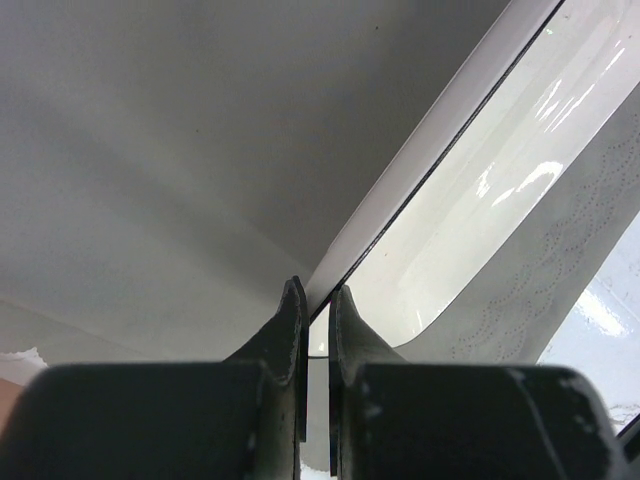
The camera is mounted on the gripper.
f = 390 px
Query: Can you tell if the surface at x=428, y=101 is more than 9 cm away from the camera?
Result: Yes.
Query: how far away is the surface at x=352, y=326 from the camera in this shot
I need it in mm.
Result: 97 mm.
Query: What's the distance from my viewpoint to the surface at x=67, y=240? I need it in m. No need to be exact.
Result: 0.21 m.
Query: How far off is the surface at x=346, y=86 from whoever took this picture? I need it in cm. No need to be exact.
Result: 22 cm.
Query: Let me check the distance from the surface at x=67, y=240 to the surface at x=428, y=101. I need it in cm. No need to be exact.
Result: 22 cm.
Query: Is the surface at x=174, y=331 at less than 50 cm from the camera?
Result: Yes.
